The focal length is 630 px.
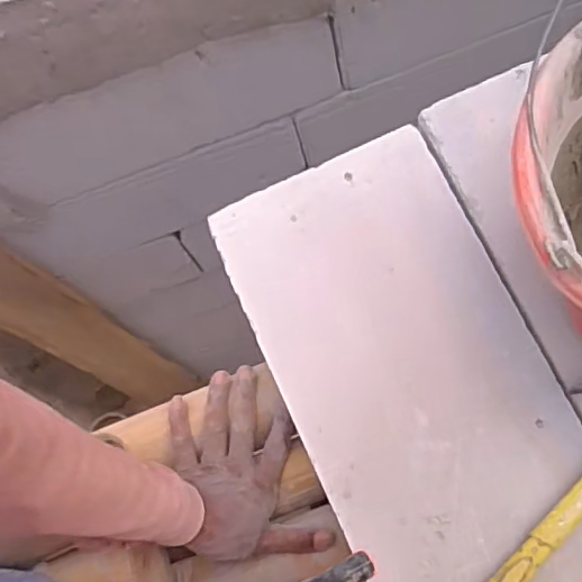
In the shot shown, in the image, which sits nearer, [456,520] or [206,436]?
[456,520]

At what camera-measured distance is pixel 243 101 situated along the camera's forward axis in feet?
3.742

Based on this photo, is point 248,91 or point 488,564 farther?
point 248,91

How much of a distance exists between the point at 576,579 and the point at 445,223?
30.2 cm

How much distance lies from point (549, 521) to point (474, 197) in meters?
0.274

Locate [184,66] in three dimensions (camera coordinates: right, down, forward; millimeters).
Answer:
(-137, -308, 1057)

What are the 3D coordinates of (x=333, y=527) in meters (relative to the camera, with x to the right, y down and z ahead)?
(0.036, 0.204, 0.518)

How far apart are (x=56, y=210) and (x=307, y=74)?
0.485m

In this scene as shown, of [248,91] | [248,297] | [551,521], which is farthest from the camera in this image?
[248,91]

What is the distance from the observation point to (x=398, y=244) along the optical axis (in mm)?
535

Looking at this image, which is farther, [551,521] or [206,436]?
[206,436]

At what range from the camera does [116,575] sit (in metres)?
0.460

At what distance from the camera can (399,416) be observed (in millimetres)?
480

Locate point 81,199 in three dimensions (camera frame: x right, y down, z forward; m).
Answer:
(-0.339, -0.135, 1.223)

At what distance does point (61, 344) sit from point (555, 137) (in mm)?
1316

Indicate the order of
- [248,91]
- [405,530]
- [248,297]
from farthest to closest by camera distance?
[248,91] > [248,297] > [405,530]

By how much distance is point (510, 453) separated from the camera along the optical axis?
44.6 cm

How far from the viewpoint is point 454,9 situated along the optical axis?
1.111 m

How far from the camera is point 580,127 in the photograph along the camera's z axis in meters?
0.431

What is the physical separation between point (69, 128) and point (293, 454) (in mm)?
723

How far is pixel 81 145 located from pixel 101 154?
0.108 feet

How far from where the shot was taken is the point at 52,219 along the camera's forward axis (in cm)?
124.3

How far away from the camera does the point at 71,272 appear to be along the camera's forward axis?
55.35 inches
